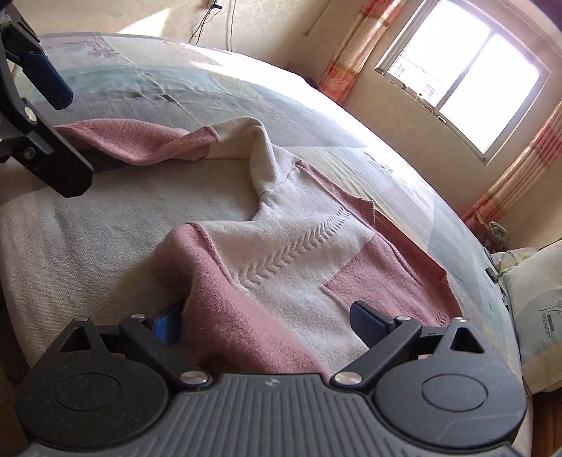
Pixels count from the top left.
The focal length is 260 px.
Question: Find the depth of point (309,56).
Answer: Maybe 217.2 cm.

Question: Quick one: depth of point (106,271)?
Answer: 17.3 cm.

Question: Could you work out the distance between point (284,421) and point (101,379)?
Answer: Best guess: 4.5 cm.

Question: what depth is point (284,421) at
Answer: Maybe 4.3 cm.

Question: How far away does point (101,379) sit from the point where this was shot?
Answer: 4.8 cm or so.

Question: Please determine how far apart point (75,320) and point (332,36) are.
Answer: 288.4 cm or so.

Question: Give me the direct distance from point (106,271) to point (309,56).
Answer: It comes to 281.2 cm.

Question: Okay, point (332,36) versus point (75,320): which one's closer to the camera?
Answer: Pretty sure it's point (75,320).

